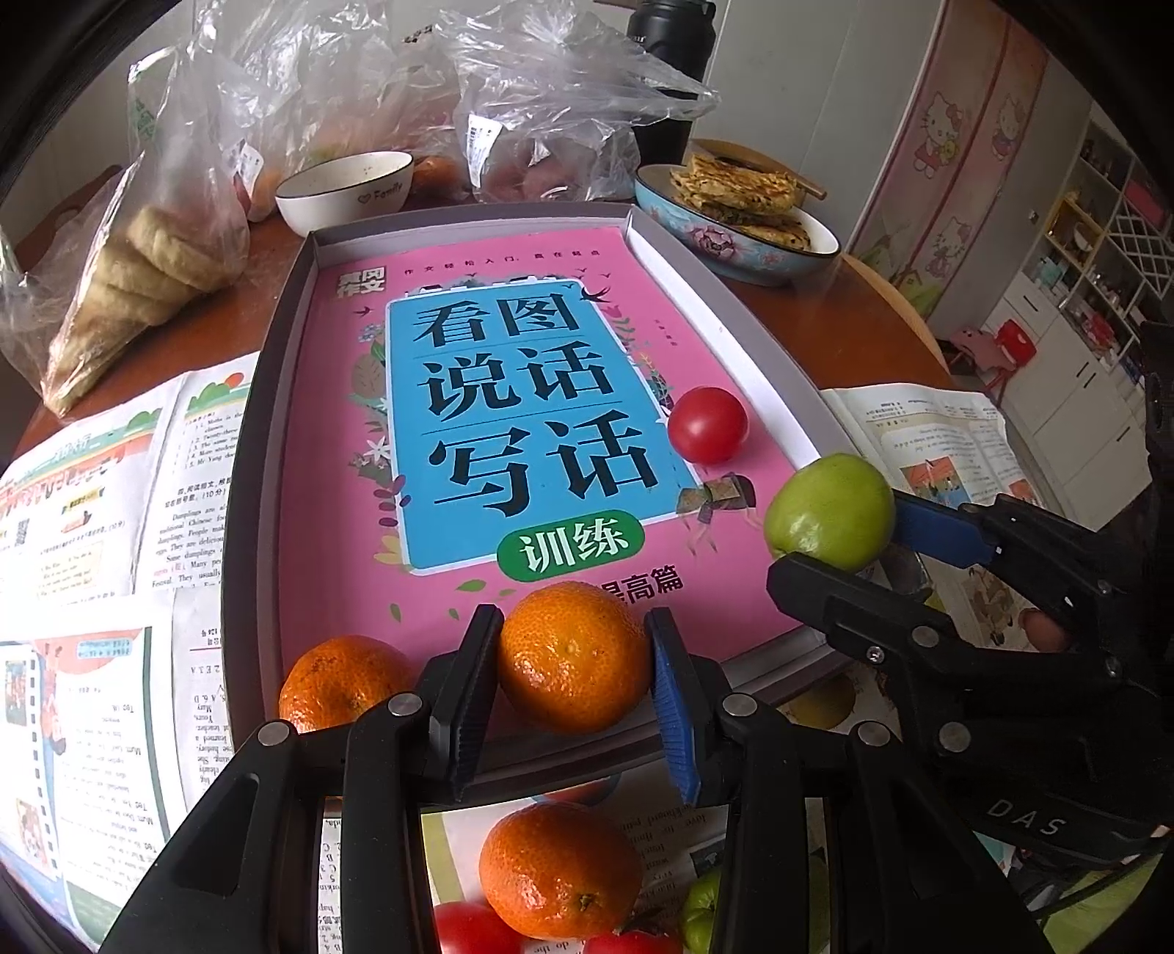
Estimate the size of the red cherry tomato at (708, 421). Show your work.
Actual span ≈ 3.0 cm
Edge pixels: (708, 387), (708, 464)
Span in the image = 464 − 387 = 77 px
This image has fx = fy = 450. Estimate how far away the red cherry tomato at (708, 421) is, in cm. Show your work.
Depth = focal length × actual span ÷ span in the image = 450 × 3.0 ÷ 77 = 17.5 cm
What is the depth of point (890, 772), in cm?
5.2
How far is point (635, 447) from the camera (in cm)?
18.2
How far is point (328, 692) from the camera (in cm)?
8.3
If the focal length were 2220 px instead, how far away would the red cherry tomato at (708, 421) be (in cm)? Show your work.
Depth = focal length × actual span ÷ span in the image = 2220 × 3.0 ÷ 77 = 86.5 cm
